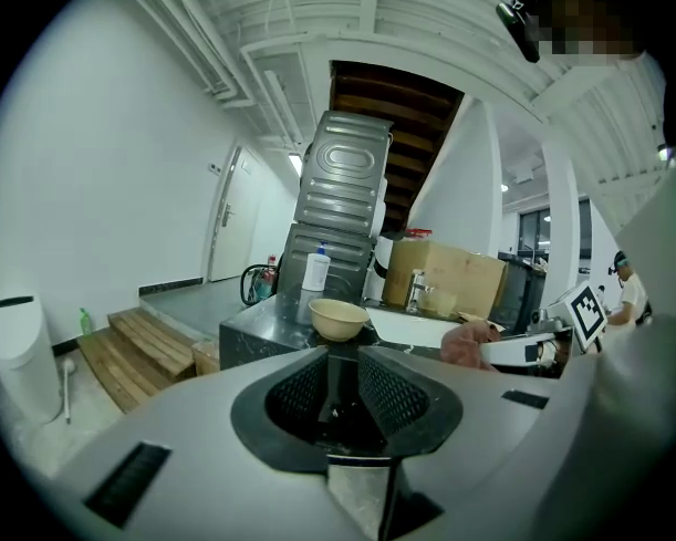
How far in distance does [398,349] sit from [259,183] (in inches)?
131.73

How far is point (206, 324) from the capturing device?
110.8 centimetres

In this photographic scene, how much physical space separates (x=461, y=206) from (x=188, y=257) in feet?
9.823

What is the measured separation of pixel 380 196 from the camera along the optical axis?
3.323 feet

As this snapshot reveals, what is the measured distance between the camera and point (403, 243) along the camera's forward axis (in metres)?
1.002

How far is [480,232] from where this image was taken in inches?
39.27

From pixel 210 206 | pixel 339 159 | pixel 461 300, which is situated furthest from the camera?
pixel 210 206

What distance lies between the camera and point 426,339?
0.384 meters

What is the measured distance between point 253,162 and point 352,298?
293.3 cm

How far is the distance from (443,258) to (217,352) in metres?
1.379

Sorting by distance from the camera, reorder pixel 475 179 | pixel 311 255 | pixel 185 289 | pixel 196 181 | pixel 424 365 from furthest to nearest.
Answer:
1. pixel 185 289
2. pixel 196 181
3. pixel 475 179
4. pixel 311 255
5. pixel 424 365

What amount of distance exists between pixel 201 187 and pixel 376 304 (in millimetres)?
2300

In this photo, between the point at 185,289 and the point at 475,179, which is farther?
the point at 185,289

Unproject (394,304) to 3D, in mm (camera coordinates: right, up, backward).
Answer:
(249, -152, -709)

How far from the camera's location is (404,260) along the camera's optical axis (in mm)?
945

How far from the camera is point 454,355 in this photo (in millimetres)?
169

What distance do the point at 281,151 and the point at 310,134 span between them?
0.645 metres

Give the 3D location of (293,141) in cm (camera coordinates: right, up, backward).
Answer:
(-70.9, 206.0, -221.9)

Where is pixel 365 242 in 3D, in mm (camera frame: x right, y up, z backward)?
(163, 164, -969)

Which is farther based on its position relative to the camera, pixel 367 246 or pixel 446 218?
pixel 446 218

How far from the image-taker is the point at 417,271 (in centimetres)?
67.6

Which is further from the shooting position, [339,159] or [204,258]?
[204,258]

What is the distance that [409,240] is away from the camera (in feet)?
3.004
